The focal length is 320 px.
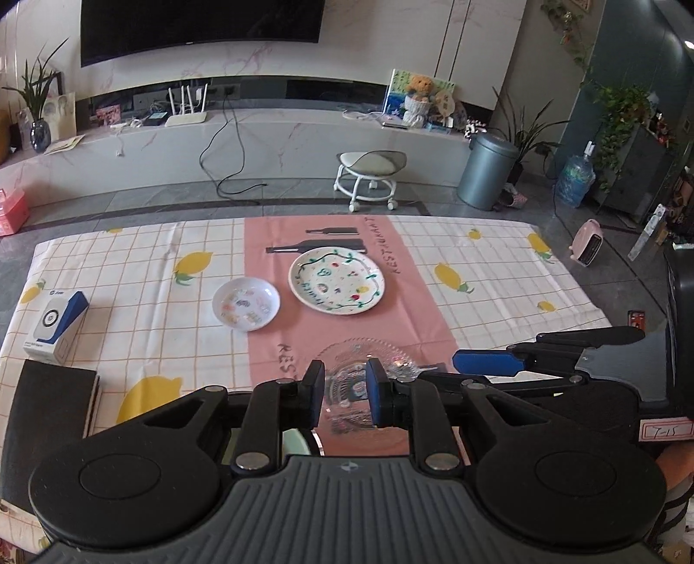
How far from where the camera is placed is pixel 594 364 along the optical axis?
127 millimetres

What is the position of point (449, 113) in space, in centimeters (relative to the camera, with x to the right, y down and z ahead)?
(57.6, -100.2, 158.4)

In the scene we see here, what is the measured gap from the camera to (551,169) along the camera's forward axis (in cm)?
211.6

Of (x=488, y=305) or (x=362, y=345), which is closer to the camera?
(x=362, y=345)

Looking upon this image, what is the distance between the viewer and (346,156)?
4.560ft

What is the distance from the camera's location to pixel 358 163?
1.269 m

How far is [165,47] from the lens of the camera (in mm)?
1004

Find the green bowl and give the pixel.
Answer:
[296,441]

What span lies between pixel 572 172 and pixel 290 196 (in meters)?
2.144

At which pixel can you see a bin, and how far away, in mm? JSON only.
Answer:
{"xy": [488, 172], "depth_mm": 1507}

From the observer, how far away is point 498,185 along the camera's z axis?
155.2cm

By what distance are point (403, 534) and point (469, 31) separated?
2.064 meters

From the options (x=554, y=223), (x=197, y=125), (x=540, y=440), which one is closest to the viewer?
(x=540, y=440)

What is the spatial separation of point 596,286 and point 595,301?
0.155 meters

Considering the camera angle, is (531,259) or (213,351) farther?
(531,259)

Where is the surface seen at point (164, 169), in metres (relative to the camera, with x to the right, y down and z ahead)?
(-0.893, -0.583, 1.311)

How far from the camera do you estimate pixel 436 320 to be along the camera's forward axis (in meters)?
0.488

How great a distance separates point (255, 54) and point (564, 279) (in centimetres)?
160.2

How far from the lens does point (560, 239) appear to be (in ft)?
5.444

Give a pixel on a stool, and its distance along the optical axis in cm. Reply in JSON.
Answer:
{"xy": [372, 167], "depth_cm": 129.3}
